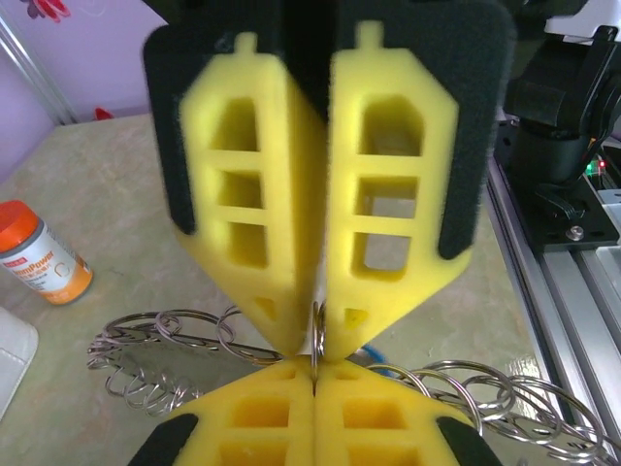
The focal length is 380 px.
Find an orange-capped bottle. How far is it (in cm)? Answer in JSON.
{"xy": [39, 257], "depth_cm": 35.8}
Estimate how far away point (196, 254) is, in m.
0.081
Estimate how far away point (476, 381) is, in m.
0.265
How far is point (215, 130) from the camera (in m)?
0.072
